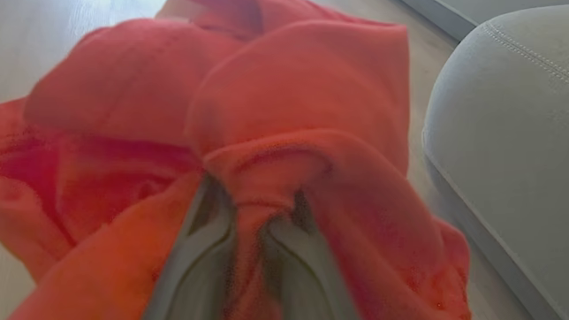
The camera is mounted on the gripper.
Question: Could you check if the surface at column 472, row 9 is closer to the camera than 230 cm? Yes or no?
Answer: Yes.

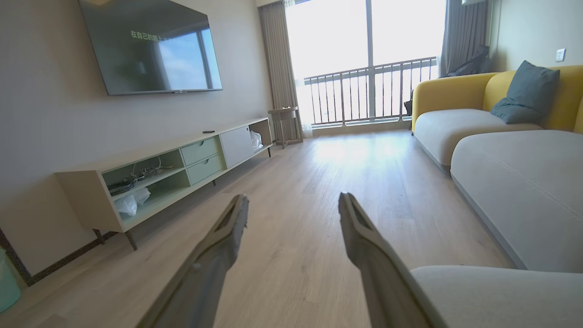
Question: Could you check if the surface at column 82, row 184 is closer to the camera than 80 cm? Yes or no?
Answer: No.

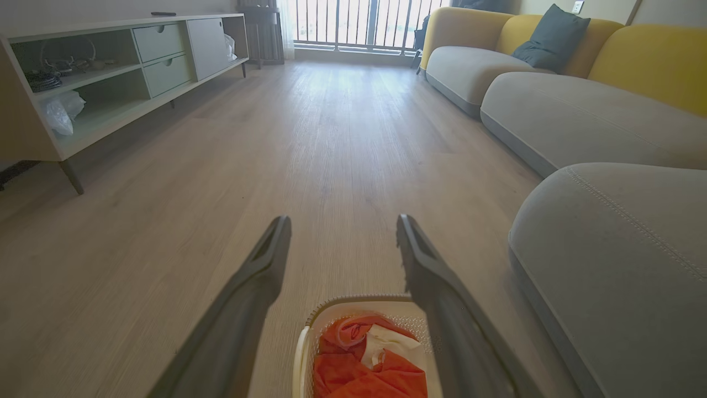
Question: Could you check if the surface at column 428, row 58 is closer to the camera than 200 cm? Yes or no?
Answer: No.

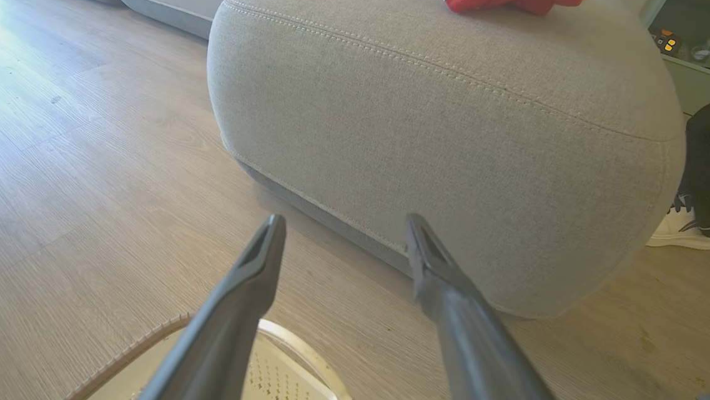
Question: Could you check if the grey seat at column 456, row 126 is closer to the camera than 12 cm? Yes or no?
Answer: No.

